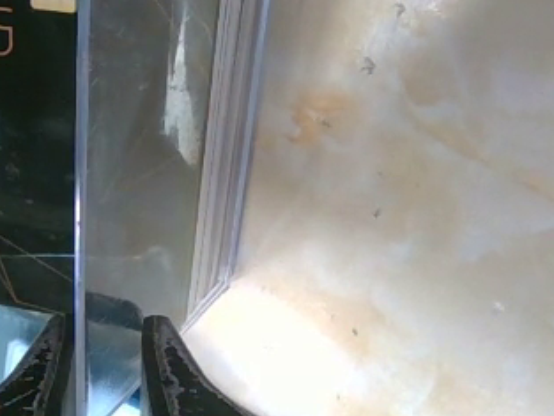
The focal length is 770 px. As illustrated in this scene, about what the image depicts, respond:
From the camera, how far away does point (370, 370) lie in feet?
0.591

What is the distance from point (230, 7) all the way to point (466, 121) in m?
0.047

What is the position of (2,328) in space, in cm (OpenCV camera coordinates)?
(-7.7, 3.4, 20.6)

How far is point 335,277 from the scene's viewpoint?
17.4 cm

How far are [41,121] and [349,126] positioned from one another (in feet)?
0.199

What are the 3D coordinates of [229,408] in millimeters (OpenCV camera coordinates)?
(-6, 26, 98)

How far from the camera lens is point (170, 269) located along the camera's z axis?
0.513 ft

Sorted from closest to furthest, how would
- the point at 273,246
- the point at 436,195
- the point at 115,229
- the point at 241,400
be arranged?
the point at 115,229
the point at 436,195
the point at 273,246
the point at 241,400

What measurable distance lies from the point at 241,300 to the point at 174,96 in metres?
0.068

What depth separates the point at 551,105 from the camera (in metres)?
0.141

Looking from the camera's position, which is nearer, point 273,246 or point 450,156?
point 450,156

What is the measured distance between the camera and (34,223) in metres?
0.151

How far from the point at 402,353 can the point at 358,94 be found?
59 millimetres

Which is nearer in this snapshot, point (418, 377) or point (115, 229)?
point (115, 229)

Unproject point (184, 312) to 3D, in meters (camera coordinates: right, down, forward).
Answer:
(-0.021, 0.023, 0.168)

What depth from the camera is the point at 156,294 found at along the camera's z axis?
6.04 inches

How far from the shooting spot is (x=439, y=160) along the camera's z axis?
0.153m

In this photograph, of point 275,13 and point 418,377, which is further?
point 418,377

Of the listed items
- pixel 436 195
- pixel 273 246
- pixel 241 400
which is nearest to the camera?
pixel 436 195

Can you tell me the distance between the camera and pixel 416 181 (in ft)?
0.513

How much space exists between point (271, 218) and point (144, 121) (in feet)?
0.169

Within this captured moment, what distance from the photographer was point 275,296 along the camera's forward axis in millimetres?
183

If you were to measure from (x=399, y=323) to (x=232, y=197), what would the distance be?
0.147 feet
